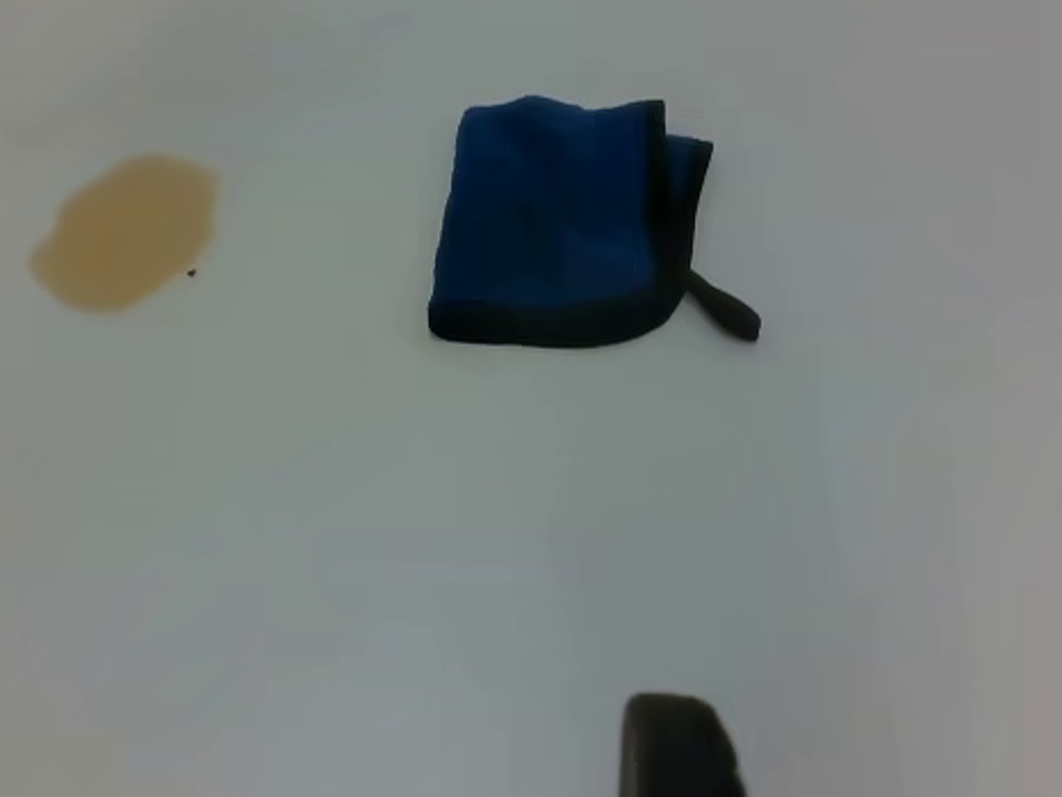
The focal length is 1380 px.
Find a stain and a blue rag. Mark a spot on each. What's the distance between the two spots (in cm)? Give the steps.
Stain: pixel (135, 228), depth ≈ 62.3 cm
Blue rag: pixel (573, 201), depth ≈ 59.6 cm
Gap across the image ≈ 19.3 cm
Depth gap = 62.3 - 59.6 = 2.7 cm
Distance = sqrt(gap across the image^2 + depth gap^2) = sqrt(19.3^2 + 2.7^2) = 19.5 cm
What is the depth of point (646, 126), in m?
0.61
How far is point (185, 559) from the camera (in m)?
0.53
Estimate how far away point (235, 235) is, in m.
0.62
